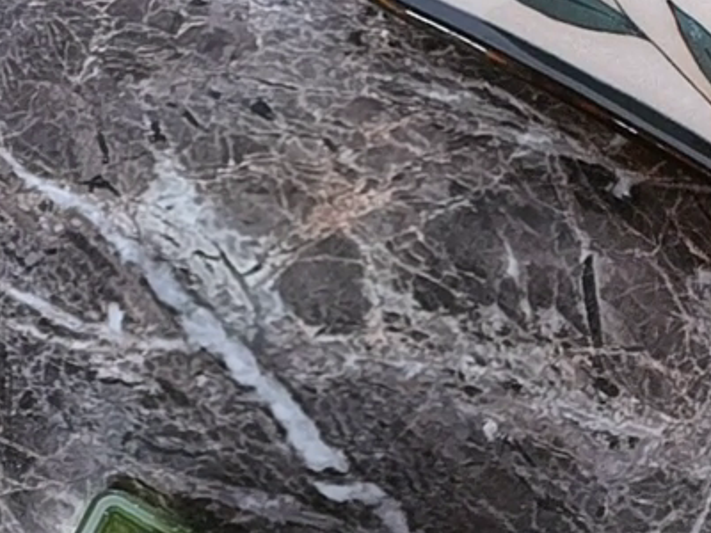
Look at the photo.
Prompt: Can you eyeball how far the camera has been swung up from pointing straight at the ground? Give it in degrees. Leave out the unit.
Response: 9

